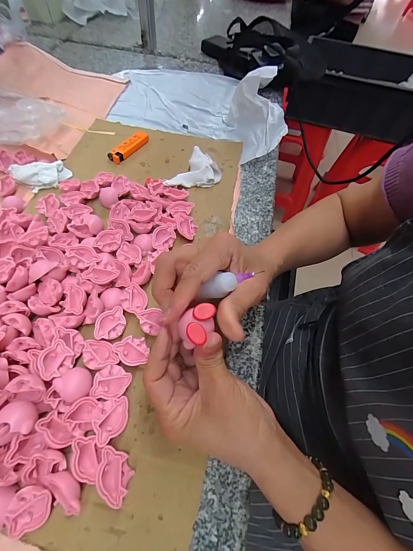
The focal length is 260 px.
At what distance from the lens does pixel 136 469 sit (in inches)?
8.34

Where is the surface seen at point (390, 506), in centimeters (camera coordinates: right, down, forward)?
(13.3, 16.8, 20.0)

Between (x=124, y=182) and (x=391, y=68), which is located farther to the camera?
(x=391, y=68)

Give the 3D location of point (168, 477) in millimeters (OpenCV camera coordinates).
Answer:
(-32, 165, 214)

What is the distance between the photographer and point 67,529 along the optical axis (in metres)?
0.187

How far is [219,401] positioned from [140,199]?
0.280m

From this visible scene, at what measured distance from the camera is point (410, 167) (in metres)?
0.253

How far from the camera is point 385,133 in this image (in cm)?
99.5

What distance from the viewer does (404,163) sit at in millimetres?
260

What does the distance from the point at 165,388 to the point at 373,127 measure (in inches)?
47.87

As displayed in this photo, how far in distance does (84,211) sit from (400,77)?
1.511 meters

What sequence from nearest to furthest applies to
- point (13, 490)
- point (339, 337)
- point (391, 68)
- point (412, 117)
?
1. point (13, 490)
2. point (339, 337)
3. point (412, 117)
4. point (391, 68)

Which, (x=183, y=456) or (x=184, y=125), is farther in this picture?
(x=184, y=125)

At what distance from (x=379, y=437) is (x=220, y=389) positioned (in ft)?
0.422

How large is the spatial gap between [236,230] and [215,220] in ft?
0.110

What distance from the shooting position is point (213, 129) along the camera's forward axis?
19.22 inches

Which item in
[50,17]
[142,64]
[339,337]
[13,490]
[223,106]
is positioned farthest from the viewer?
[50,17]

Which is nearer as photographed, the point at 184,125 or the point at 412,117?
the point at 184,125

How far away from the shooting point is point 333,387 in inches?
10.87

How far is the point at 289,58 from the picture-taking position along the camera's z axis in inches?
22.40

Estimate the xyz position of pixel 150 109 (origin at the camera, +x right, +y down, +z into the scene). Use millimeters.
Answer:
(-113, -332, 503)

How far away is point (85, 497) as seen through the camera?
0.199 meters

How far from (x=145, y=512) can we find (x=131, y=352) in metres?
0.121
